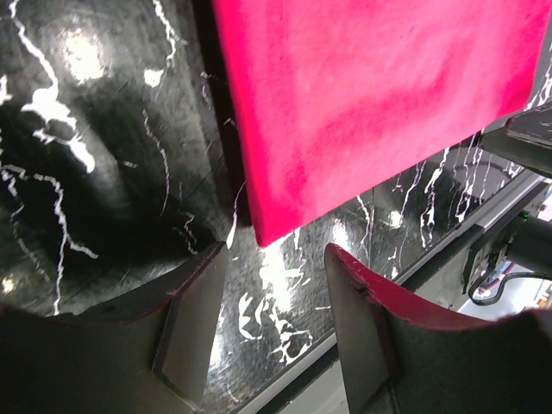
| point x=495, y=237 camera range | 38.9 centimetres |
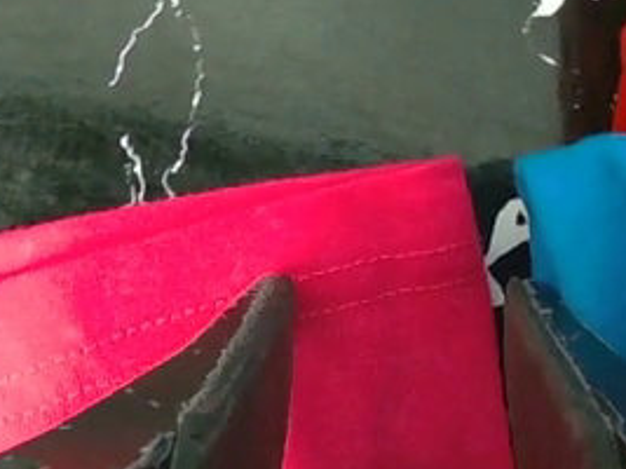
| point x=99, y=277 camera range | 14.7 centimetres |
